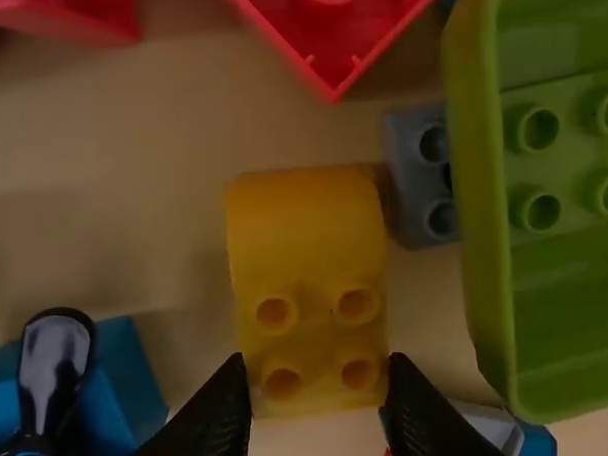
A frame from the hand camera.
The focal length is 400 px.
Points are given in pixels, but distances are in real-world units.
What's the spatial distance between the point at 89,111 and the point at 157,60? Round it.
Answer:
2 centimetres
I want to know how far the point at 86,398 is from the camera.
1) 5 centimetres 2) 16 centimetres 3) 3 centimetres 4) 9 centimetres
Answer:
4
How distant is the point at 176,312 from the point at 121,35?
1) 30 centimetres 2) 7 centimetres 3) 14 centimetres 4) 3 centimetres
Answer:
2
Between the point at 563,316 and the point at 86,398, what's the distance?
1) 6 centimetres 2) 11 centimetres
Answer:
2
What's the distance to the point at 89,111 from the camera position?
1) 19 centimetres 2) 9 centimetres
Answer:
2
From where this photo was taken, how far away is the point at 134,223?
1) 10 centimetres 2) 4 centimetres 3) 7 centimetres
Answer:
1
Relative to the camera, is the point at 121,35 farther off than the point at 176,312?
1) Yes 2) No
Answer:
2
